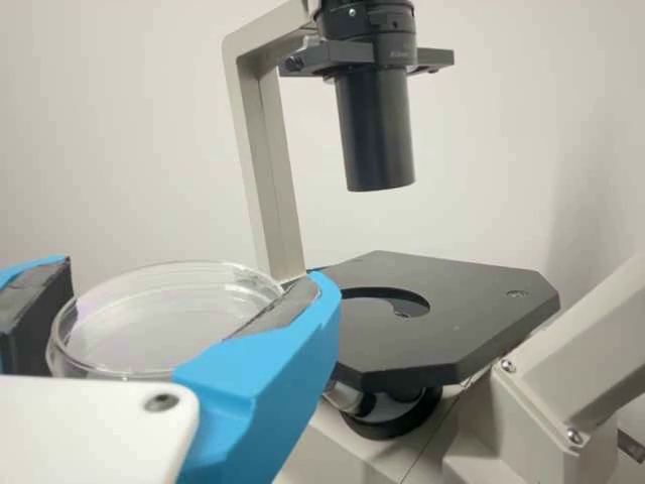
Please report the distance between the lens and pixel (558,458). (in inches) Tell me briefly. Pixel (558,458) has a depth from the camera of 8.2 inches.
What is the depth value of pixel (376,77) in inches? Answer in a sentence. As far as I can tell, pixel (376,77) is 10.6 inches from the camera.
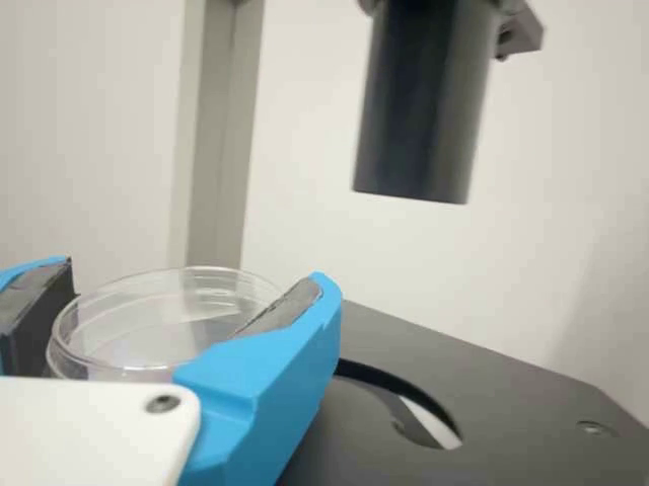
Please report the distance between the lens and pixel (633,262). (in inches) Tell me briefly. Pixel (633,262) has a depth from the camera of 12.2 inches.
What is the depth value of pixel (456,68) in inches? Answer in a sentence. As far as I can tell, pixel (456,68) is 5.8 inches from the camera.
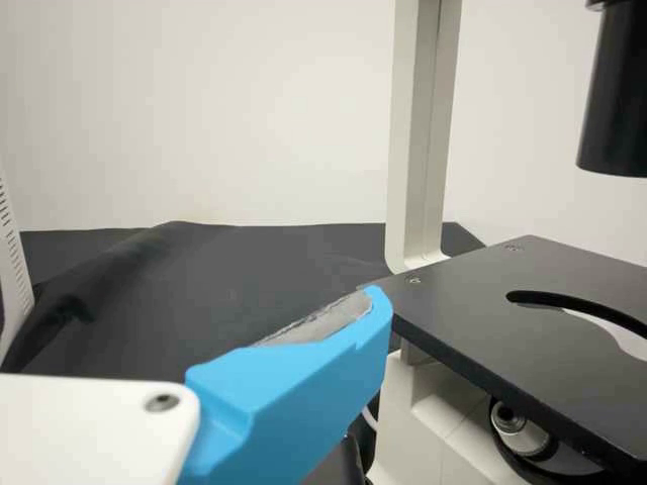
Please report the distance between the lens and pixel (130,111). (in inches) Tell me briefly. Pixel (130,111) has a depth from the camera of 42.0 inches.
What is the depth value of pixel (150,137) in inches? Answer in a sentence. As far as I can tell, pixel (150,137) is 42.7 inches from the camera.
